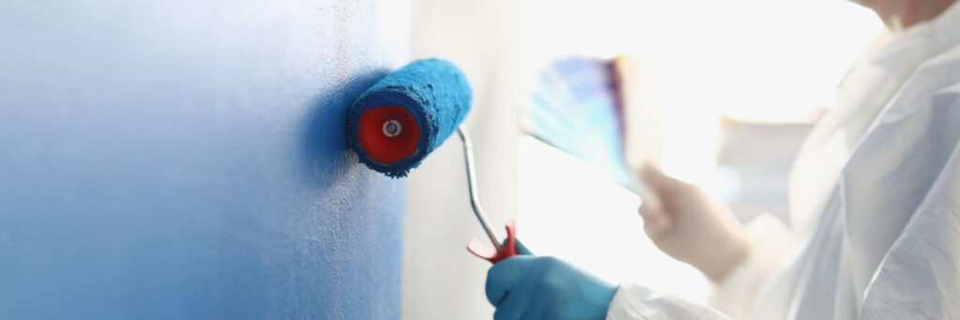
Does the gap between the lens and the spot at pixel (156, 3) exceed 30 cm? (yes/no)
yes
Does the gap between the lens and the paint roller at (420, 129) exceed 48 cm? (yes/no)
yes
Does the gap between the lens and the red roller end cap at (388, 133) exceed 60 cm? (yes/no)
yes
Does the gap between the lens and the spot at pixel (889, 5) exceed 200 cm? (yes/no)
no
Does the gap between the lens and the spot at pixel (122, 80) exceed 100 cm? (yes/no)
no
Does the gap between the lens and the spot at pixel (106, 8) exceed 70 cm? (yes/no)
no
